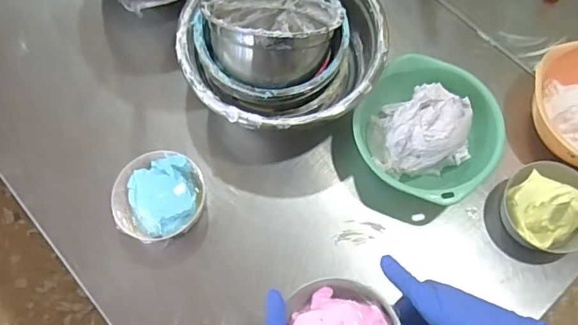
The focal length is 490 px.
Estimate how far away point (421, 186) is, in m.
0.619
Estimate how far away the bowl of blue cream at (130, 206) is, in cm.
65.3
